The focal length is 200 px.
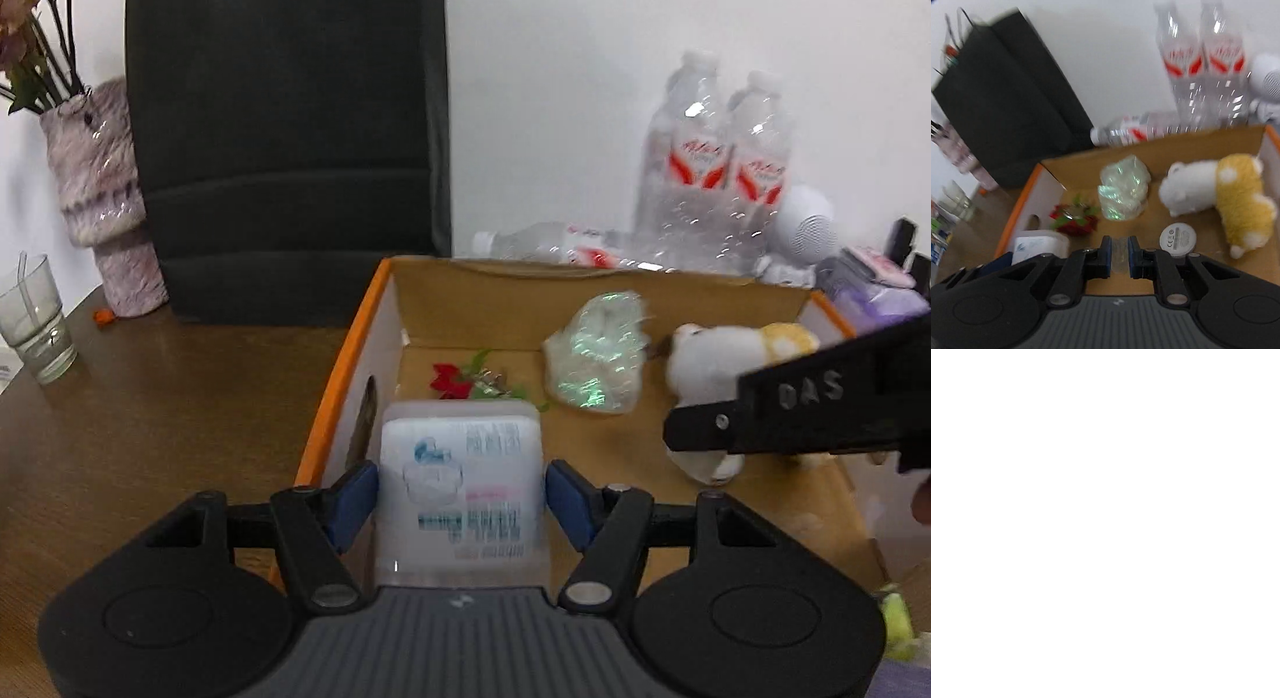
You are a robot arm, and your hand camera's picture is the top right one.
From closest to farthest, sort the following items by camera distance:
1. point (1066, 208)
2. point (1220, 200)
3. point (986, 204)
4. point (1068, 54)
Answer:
point (1220, 200), point (1066, 208), point (1068, 54), point (986, 204)

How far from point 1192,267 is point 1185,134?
0.176 metres

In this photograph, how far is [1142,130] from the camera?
0.284 meters

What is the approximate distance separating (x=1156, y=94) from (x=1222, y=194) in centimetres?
23.5

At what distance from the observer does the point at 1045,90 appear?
0.984ft

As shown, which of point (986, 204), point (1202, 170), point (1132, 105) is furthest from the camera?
point (986, 204)

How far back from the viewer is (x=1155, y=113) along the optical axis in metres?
0.291

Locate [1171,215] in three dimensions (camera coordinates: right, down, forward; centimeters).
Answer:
(7.8, 4.8, 22.4)

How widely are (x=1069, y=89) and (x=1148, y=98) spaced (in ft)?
0.492

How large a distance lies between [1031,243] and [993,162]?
0.287 meters

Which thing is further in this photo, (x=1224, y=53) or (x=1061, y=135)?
(x=1061, y=135)

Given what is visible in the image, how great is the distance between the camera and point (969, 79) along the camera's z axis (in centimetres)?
25.0

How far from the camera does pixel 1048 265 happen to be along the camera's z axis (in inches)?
3.00

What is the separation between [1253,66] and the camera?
20.0 centimetres

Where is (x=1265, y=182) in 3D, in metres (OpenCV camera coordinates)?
(0.190, 0.004, 0.182)

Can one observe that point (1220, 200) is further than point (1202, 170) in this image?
No

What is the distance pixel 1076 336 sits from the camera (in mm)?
37

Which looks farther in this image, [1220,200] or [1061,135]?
[1061,135]

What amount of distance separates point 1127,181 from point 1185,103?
0.167 metres

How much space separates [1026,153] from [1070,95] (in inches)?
5.31

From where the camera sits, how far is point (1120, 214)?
231 mm

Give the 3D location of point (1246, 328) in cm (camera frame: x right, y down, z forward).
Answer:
(3.7, 4.0, 3.0)

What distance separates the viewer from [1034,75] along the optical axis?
0.276 meters
